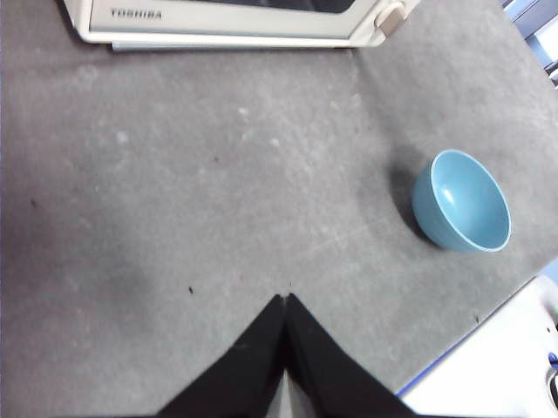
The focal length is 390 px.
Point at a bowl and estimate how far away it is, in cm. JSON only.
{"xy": [462, 200], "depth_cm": 49.6}
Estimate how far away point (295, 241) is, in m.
0.372
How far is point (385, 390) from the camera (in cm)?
7.1
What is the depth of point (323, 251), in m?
0.383
